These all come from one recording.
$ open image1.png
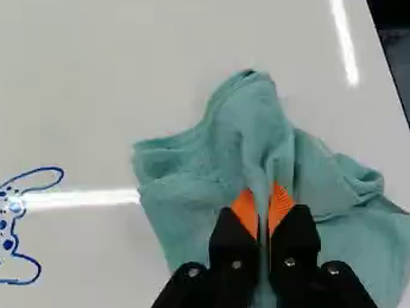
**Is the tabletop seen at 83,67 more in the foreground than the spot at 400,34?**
yes

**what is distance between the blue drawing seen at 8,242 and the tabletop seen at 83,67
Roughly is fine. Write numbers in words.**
sixteen centimetres

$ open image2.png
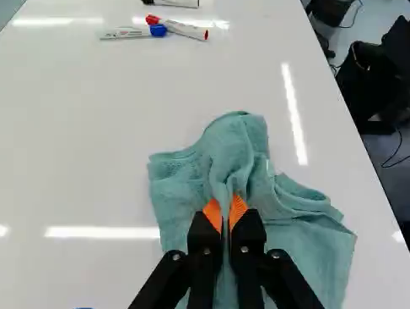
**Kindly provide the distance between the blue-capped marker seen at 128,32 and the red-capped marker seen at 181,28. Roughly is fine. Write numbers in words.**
nine centimetres

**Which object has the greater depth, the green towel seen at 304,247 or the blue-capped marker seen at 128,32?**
the blue-capped marker

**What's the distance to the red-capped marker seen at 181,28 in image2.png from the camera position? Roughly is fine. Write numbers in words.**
thirty-eight centimetres

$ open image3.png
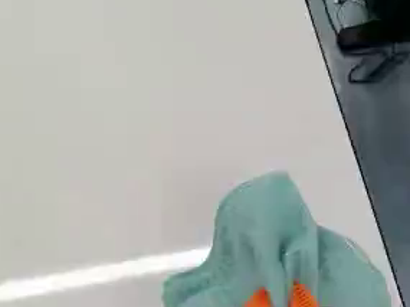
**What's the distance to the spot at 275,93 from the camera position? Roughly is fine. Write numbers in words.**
forty-two centimetres

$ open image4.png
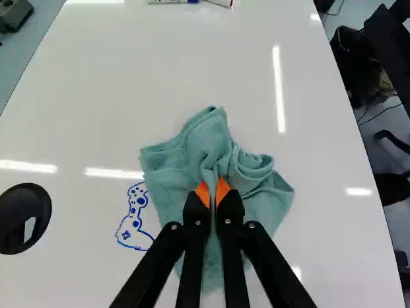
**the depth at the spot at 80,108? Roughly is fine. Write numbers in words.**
twenty-six centimetres

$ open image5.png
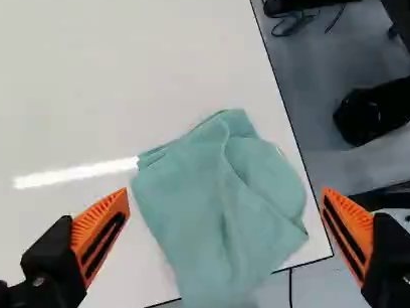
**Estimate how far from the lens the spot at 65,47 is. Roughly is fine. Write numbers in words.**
thirty-nine centimetres

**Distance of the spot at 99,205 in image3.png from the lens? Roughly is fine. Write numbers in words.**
thirty-nine centimetres

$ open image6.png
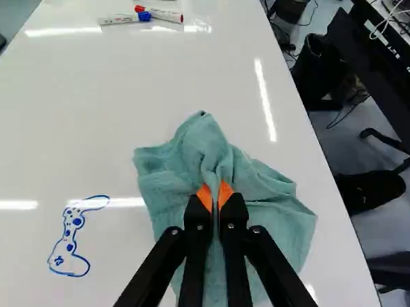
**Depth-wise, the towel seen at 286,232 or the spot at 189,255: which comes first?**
the spot at 189,255

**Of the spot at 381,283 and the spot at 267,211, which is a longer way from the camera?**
the spot at 381,283

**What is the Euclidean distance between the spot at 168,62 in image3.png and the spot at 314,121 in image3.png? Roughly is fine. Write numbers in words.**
eighteen centimetres

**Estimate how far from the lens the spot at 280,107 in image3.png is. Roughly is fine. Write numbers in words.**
forty-one centimetres

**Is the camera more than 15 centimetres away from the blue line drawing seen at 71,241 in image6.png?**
yes

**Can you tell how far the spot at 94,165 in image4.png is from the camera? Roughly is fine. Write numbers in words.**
twenty-three centimetres

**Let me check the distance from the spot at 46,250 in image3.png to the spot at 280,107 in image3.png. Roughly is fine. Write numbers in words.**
twenty-nine centimetres

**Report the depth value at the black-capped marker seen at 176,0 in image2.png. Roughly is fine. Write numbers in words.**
forty-four centimetres

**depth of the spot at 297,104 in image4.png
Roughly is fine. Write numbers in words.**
twenty-seven centimetres

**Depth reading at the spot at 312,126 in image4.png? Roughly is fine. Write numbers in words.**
twenty-six centimetres

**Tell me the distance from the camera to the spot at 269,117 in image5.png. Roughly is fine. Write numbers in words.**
thirty-six centimetres

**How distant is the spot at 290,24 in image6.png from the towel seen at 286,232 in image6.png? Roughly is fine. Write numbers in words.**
two hundred three centimetres

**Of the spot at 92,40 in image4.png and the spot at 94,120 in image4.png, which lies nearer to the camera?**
the spot at 94,120 in image4.png

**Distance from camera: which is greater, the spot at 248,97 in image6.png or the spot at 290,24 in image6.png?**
the spot at 290,24 in image6.png

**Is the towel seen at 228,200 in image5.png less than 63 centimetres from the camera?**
yes

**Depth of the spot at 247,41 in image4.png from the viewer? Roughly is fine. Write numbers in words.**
thirty-three centimetres

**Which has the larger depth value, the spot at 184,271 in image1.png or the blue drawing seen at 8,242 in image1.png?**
the blue drawing seen at 8,242 in image1.png

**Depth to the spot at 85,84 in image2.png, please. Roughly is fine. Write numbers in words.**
thirty-three centimetres

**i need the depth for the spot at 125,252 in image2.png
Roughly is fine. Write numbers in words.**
twenty centimetres

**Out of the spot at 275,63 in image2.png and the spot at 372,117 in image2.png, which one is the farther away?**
the spot at 372,117 in image2.png

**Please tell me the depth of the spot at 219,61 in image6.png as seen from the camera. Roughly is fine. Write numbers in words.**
thirty-four centimetres

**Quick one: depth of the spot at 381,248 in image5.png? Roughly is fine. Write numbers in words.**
eleven centimetres

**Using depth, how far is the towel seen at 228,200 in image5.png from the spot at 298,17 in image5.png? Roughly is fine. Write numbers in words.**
one hundred forty centimetres

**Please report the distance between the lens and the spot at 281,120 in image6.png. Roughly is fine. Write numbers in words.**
twenty-eight centimetres

